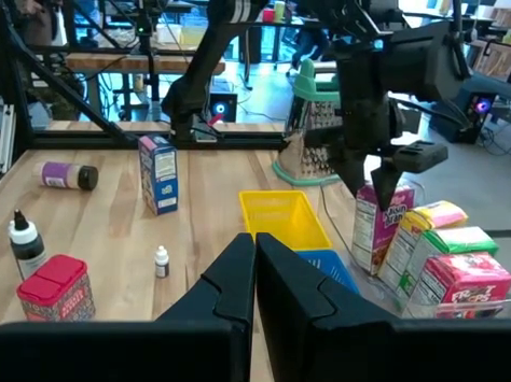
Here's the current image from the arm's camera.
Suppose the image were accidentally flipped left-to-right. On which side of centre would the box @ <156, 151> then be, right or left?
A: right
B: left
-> A: right
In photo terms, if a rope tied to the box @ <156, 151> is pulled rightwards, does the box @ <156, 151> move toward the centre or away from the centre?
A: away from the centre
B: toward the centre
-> B: toward the centre
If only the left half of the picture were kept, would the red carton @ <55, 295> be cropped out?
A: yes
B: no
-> B: no
